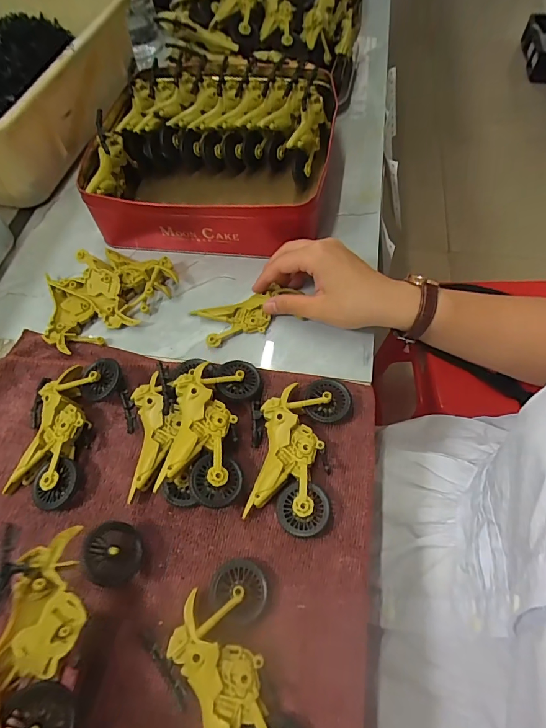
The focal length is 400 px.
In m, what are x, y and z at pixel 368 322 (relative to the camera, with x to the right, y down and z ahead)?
(0.079, -0.035, 0.334)

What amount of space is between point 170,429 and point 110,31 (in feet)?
1.635

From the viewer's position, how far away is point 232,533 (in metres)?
0.287

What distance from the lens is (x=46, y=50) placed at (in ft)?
1.785

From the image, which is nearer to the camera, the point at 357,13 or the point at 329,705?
the point at 329,705

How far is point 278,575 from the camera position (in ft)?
0.896

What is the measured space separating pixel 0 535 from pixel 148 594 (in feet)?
0.391

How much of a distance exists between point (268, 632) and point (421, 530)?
0.160 metres

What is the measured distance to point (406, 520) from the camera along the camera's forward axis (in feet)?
1.171

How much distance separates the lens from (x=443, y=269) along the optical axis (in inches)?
60.35

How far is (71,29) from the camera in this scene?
56.3 cm

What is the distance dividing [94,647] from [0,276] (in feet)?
1.154

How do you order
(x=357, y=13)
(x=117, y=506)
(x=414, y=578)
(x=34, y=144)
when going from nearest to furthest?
(x=117, y=506)
(x=414, y=578)
(x=34, y=144)
(x=357, y=13)

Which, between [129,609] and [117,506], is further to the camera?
[117,506]

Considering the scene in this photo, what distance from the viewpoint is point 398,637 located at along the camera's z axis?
12.90 inches

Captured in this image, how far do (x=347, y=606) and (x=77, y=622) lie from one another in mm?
163

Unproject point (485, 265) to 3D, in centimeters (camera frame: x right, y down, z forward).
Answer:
(79.4, -37.0, 150.9)

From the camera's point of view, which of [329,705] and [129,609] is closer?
[329,705]

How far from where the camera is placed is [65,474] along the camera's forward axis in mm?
300

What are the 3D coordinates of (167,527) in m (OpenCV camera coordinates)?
(-0.075, 0.117, 0.290)

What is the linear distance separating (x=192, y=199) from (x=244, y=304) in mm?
193

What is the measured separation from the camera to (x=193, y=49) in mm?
499

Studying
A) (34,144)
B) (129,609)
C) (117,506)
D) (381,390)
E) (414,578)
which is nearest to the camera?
(129,609)
